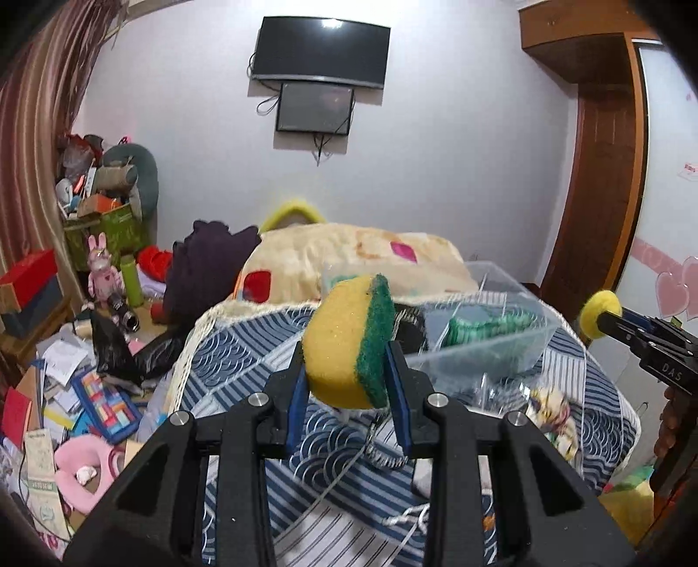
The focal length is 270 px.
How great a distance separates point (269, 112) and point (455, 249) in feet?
3.917

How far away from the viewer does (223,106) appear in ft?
3.746

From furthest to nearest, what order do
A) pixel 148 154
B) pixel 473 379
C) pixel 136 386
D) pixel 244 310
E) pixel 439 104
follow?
pixel 439 104, pixel 148 154, pixel 136 386, pixel 244 310, pixel 473 379

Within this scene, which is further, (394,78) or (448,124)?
(448,124)

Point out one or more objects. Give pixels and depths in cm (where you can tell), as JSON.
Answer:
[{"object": "cream blanket", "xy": [358, 257]}, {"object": "clear plastic bin", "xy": [489, 340]}, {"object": "wooden wardrobe", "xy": [611, 175]}, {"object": "blue patterned bedspread", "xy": [244, 371], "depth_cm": 26.1}, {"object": "ball", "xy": [593, 305]}, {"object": "dark purple cloth", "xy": [205, 266], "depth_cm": 63.4}]

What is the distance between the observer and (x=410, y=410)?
0.073m

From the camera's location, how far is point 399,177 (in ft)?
4.971

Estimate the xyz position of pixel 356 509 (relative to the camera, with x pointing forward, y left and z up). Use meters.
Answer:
(0.147, -0.005, -0.169)

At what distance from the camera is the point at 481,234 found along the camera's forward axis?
1.785 meters

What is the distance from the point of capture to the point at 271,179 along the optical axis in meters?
1.404

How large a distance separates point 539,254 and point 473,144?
1.235 metres

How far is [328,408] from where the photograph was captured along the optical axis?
231 millimetres

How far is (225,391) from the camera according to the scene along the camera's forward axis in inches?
9.13

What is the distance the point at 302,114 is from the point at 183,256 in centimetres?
99.1

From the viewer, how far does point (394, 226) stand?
1662 millimetres

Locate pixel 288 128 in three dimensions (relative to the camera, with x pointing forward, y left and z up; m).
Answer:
(1.220, 0.324, 0.812)

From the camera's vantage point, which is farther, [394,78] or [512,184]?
[512,184]

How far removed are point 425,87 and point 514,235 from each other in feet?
4.298
